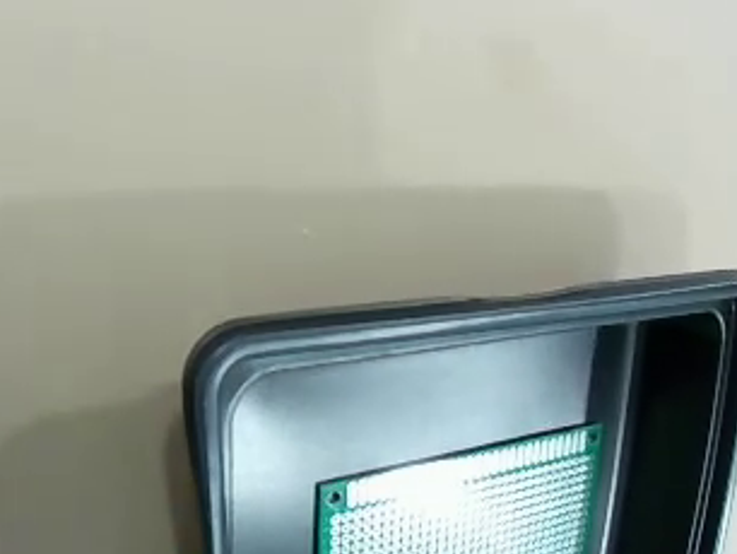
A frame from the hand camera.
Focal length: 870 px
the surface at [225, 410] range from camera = 120 millimetres
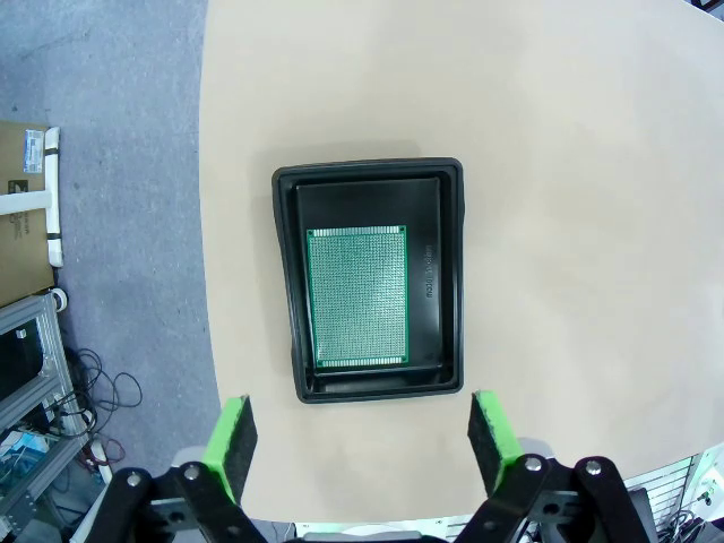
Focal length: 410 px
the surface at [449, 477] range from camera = 384 millimetres
